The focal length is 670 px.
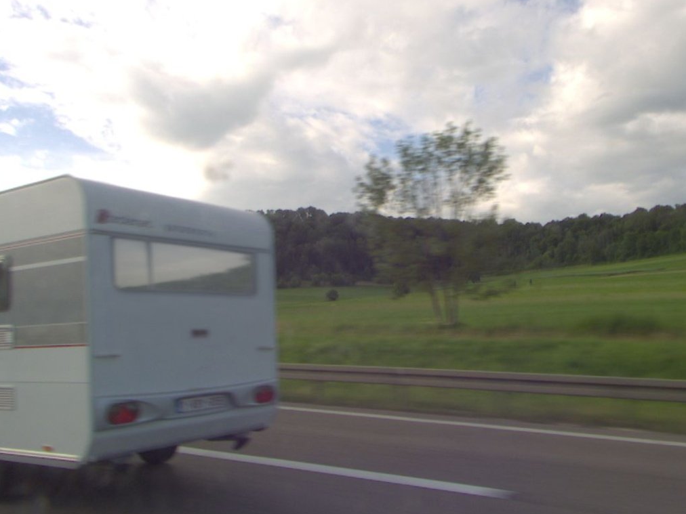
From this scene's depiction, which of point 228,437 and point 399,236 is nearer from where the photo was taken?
point 228,437

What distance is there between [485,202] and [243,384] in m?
27.7

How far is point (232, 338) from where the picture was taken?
4.52 meters

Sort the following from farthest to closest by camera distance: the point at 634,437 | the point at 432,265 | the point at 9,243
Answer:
the point at 432,265, the point at 634,437, the point at 9,243

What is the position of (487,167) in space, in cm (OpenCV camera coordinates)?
(637, -379, 2931)

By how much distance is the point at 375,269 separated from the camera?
29459 millimetres

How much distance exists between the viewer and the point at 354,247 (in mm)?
5935

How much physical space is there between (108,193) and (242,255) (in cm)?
101

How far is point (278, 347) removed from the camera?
492 centimetres

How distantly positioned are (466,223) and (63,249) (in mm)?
26026

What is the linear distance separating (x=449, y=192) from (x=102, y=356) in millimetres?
28614

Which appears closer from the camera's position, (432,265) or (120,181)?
(120,181)

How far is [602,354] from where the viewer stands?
1651cm

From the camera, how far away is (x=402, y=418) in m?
10.7

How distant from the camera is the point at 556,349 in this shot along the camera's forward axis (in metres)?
17.9

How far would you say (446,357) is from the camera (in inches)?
729

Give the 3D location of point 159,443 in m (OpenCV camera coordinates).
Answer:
(-1.19, 1.16, 4.31)

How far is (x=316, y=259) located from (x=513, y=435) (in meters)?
4.87

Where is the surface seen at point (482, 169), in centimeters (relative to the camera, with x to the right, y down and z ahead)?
(633, -379, 3007)

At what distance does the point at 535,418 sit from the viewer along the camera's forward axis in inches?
412

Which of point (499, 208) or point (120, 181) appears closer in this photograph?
point (120, 181)

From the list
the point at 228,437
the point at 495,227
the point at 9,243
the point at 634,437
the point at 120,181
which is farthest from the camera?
the point at 495,227

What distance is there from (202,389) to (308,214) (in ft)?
5.76
